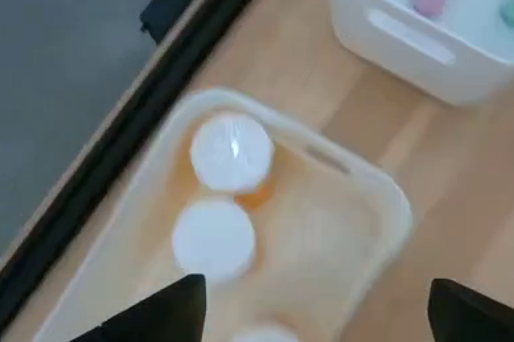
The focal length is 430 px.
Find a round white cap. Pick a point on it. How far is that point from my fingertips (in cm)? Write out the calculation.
Where the fingertips would meet: at (319, 299), depth: about 11.0 cm
Round white cap: at (213, 239), depth: about 22.2 cm
Ahead = object depth - fingertip depth = 22.2 - 11.0 = 11.2 cm
Right of the fingertips: about -4.5 cm
Down from the fingertips: about -1.1 cm
Distance = sqrt(ahead^2 + right^2 + down^2) = sqrt(11.2^2 + (-4.5)^2 + (-1.1)^2) = 12.1 cm
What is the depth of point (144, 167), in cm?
22.1
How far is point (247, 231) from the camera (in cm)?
22.1
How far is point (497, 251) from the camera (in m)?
0.281
